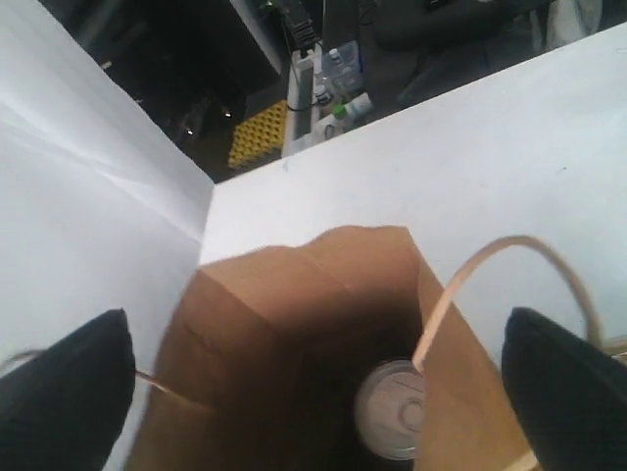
please estimate depth for the spot at pixel column 554, row 200
[A] 1428 mm
[B] 522 mm
[C] 863 mm
[D] 316 mm
[B] 522 mm
Which is the far one, the spot at pixel column 166, row 66 or the spot at pixel column 100, row 449?
[A] the spot at pixel column 100, row 449
[B] the spot at pixel column 166, row 66
[B] the spot at pixel column 166, row 66
Estimate the distance between the camera and the spot at pixel column 86, row 200.
[A] 371 mm
[B] 707 mm
[C] 1347 mm
[D] 195 mm
[B] 707 mm
